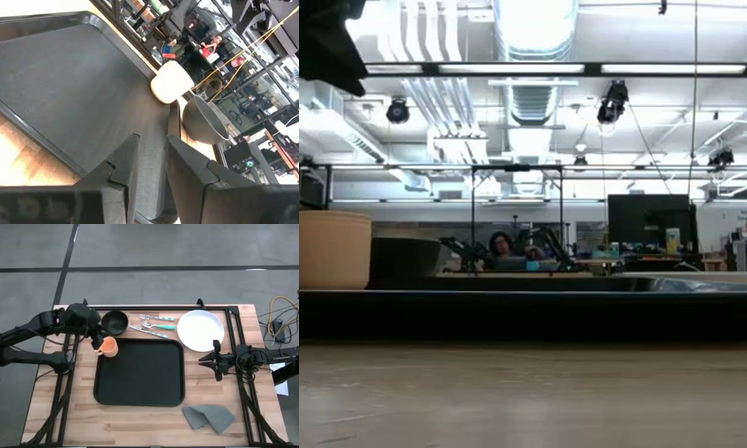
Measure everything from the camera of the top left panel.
Measured at the fingertips, my distance to the tray at [50, 68] is 25 cm.
